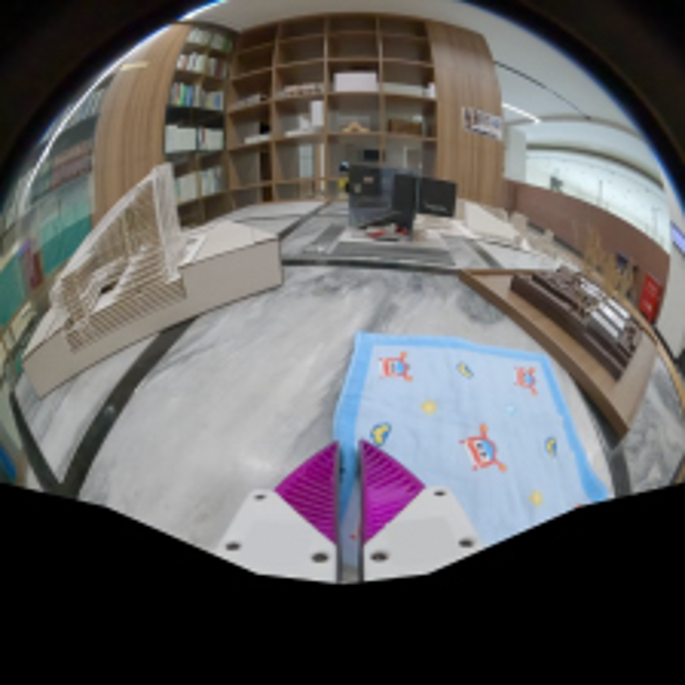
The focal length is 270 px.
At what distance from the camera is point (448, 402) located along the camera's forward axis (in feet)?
0.779

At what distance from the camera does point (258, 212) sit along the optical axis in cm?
126.2

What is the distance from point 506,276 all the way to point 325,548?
60.5cm

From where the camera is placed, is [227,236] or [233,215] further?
[233,215]

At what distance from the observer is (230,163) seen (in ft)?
7.369

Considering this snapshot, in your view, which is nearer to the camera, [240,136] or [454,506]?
[454,506]

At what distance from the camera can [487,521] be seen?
0.450 ft

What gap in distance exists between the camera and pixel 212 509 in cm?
15.2

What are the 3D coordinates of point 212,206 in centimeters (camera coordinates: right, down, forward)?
(-141.3, -146.7, 237.5)

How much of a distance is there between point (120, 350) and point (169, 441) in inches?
8.95

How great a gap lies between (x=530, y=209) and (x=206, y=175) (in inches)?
264.57

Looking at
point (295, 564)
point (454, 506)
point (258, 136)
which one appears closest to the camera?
point (295, 564)

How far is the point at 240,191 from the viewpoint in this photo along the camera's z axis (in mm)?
2686

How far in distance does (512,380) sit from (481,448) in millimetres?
105

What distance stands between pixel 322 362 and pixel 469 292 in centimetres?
31.0

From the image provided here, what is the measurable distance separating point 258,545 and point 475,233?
1.065 m

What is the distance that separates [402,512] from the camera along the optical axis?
8.3cm

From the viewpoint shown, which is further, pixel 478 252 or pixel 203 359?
pixel 478 252

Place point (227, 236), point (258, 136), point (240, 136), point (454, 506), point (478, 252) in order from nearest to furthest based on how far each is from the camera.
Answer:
point (454, 506) < point (227, 236) < point (478, 252) < point (258, 136) < point (240, 136)

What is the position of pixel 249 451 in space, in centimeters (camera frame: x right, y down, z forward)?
(-7.7, 9.0, 19.9)

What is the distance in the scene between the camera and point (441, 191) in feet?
1.745

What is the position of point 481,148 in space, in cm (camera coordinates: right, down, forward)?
(137.1, -191.4, 182.6)

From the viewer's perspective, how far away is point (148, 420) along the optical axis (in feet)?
0.694
